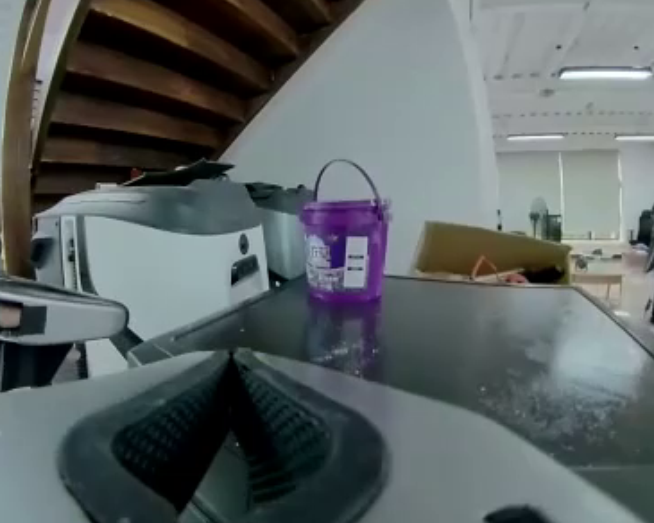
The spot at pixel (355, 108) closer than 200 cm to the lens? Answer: yes
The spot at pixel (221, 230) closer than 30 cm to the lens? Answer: no
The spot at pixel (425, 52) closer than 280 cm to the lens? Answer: yes
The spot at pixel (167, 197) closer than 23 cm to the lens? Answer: no
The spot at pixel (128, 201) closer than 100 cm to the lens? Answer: yes
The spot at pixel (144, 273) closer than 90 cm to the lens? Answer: yes
